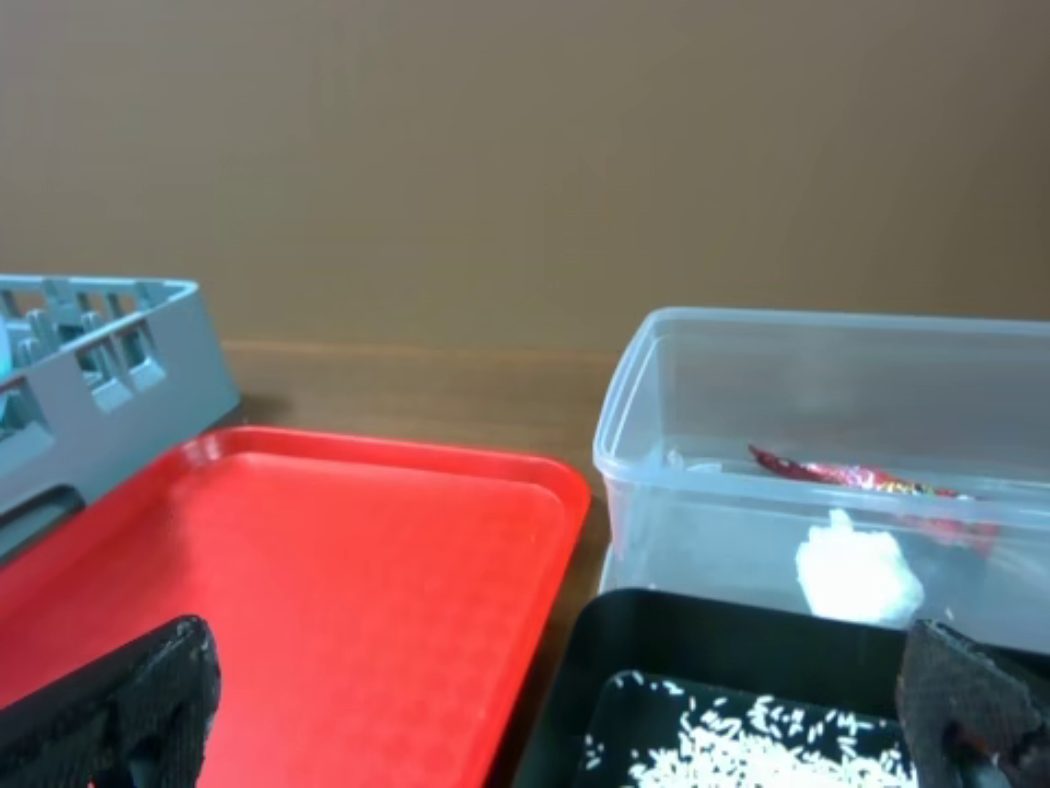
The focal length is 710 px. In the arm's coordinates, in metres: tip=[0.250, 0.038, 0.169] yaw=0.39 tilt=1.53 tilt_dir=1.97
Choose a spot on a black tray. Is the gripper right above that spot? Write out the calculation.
Black tray: pixel (747, 649)
Spot straight below the gripper: below the image
Gap right in the image: about 0.071 m
Gap up in the image: about 0.150 m
Image right, in the arm's axes = (cos(yaw), sin(yaw)) = (cos(0.39), sin(0.39)) = (0.925, 0.380)
Image up, in the arm's axes = (-sin(yaw), cos(yaw)) = (-0.380, 0.925)
Move = gap right * image right + gap up * image up = 0.071 * (0.925, 0.380) + 0.150 * (-0.380, 0.925) = (0.009, 0.166) m
Goal = tip + move = (0.250, 0.038) + (0.009, 0.166) = (0.259, 0.204) m
Length of the move = sqrt(0.009^2 + 0.166^2) = 0.166 m
Lined up (within 0.02 m)? 0.166 >= 0.02, so no
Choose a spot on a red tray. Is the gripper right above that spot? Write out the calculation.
Red tray: pixel (362, 554)
Spot straight below the gripper: below the image
Gap right in the image: about -0.120 m
Gap up in the image: about 0.244 m
Image right, in the arm's axes = (cos(yaw), sin(yaw)) = (cos(0.39), sin(0.39)) = (0.925, 0.380)
Image up, in the arm's axes = (-sin(yaw), cos(yaw)) = (-0.380, 0.925)
Move = gap right * image right + gap up * image up = -0.120 * (0.925, 0.380) + 0.244 * (-0.380, 0.925) = (-0.204, 0.180) m
Goal = tip + move = (0.250, 0.038) + (-0.204, 0.180) = (0.046, 0.218) m
Length of the move = sqrt((-0.204)^2 + 0.180^2) = 0.272 m
Lined up (within 0.02 m)? 0.272 >= 0.02, so no
